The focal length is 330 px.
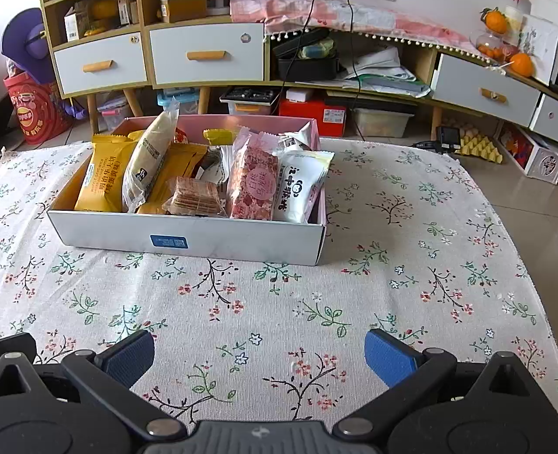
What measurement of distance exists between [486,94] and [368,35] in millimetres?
458

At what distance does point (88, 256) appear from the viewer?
0.884ft

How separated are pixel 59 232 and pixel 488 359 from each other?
399 millimetres

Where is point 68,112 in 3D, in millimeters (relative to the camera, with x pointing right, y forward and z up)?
(-850, 1078, 495)

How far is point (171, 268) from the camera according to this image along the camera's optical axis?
260mm

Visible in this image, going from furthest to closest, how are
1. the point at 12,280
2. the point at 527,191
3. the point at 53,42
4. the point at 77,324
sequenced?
the point at 527,191 → the point at 53,42 → the point at 12,280 → the point at 77,324

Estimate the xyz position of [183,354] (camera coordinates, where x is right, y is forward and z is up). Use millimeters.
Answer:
(-66, 205, -87)

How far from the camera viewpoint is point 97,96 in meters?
1.031

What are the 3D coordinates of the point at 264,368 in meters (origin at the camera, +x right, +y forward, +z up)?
(-0.009, 0.203, -0.094)

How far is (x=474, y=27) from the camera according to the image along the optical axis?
3.096 ft

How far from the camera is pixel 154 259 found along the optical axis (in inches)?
10.47

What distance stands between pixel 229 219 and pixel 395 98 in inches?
37.35

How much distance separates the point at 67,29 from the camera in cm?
79.9

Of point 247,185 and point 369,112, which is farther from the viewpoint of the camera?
point 369,112

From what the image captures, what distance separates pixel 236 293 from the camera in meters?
0.246

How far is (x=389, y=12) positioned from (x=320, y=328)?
1.055 meters

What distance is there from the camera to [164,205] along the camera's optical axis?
9.50 inches

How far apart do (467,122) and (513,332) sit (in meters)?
1.202

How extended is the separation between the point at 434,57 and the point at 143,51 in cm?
92.9

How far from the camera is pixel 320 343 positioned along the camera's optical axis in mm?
219

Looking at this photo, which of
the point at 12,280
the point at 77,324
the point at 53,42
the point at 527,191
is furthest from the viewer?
the point at 527,191

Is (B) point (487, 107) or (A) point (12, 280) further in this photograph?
(B) point (487, 107)

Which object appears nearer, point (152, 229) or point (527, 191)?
point (152, 229)
